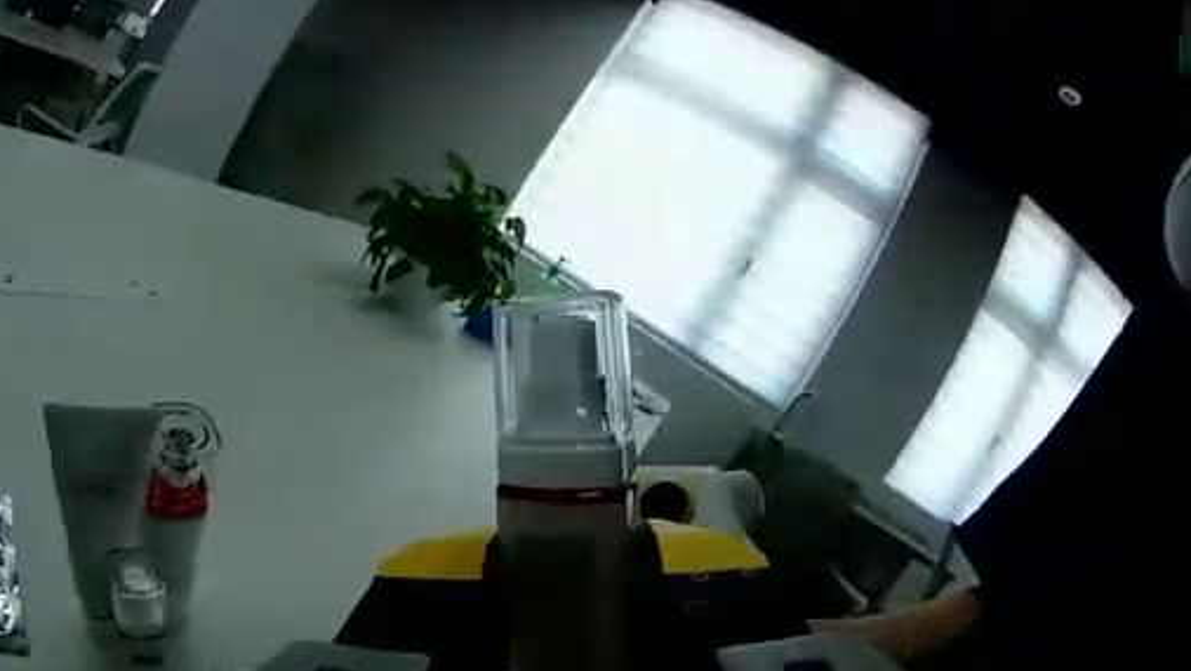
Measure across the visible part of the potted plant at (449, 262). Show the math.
Actual size ≈ 32.7 cm
Edge pixels: (415, 184), (473, 315)
Size in pixels = √((473 − 415)² + (315 − 184)²) = 143 px
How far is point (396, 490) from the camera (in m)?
0.512
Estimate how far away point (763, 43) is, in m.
2.367
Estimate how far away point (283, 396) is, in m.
0.531
